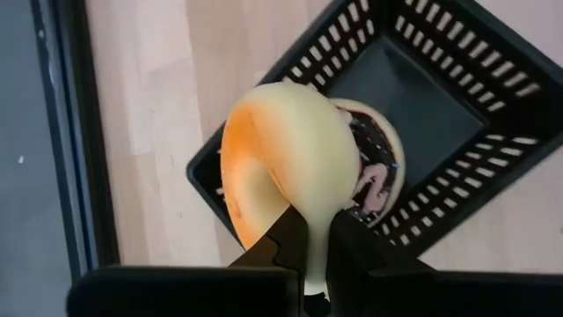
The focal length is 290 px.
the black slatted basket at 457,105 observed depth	0.170 m
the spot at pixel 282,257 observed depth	0.063 m
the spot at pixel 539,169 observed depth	0.160 m
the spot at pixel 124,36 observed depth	0.250 m
